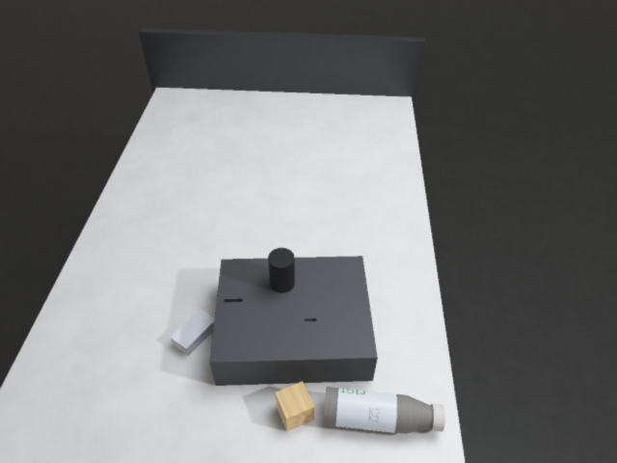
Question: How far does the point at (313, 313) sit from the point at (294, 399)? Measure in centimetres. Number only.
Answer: 11.0

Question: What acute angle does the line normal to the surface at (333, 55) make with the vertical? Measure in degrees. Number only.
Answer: 90

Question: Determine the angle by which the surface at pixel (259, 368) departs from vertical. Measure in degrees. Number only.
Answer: 0

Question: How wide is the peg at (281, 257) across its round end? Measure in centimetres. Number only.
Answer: 3.4

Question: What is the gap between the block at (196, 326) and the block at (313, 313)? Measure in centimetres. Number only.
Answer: 0.5

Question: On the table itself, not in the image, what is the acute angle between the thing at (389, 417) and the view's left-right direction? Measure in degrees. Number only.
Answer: 6

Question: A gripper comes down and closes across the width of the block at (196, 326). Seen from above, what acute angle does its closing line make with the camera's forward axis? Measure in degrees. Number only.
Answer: 54

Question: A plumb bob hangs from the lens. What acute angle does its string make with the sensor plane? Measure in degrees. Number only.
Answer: 46

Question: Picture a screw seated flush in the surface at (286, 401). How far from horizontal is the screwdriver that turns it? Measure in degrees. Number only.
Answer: 89

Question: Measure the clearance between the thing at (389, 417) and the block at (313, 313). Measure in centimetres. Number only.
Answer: 1.9

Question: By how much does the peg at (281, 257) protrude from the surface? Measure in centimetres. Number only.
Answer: 5.2

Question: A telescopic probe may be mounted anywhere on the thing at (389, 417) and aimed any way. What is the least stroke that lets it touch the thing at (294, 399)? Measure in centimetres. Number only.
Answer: 1.1

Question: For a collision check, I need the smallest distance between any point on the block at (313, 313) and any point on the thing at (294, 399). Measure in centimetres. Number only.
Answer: 1.6

